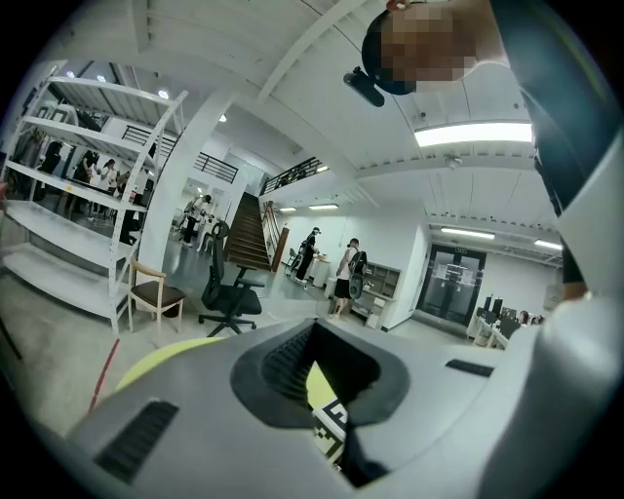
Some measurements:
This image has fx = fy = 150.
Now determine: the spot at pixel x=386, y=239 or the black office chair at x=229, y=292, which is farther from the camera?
The more distant is the spot at pixel x=386, y=239.
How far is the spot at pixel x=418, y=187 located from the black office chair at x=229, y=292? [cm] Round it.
roughly 324cm
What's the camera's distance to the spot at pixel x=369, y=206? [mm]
About 3418mm.
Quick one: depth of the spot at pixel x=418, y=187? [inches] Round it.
It's 86in away.
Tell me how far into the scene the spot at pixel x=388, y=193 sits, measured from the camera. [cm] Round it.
It's about 278cm away.
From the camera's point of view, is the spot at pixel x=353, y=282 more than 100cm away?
Yes.
